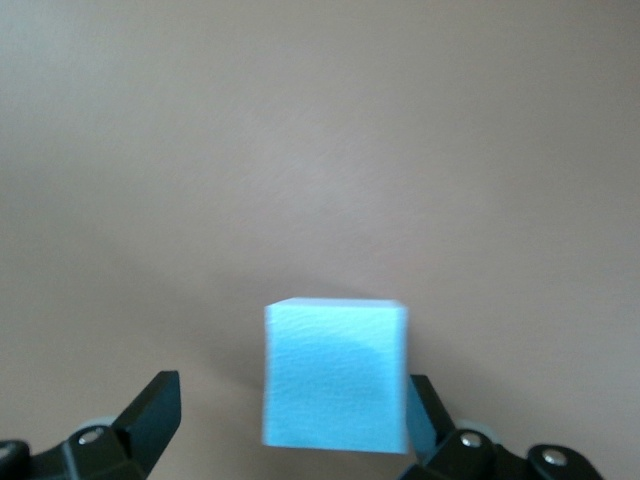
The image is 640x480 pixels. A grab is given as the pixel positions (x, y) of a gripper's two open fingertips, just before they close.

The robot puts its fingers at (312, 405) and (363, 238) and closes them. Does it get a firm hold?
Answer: No

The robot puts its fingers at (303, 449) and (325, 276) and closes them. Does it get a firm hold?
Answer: Yes

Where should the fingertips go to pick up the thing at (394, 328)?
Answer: [[259, 359], [417, 363]]

